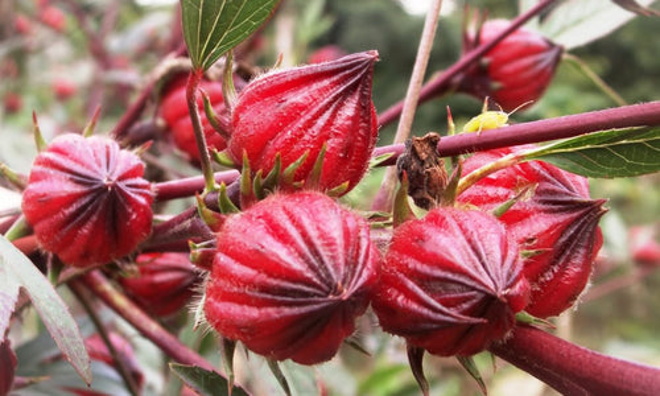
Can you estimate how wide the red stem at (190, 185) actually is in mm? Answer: That'd be about 4 millimeters.
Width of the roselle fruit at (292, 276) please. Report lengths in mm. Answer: About 29 millimeters.
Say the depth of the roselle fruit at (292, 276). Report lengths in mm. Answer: The roselle fruit at (292, 276) sits about 182 millimeters away.
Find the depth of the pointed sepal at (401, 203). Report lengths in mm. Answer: The pointed sepal at (401, 203) sits about 200 millimeters away.
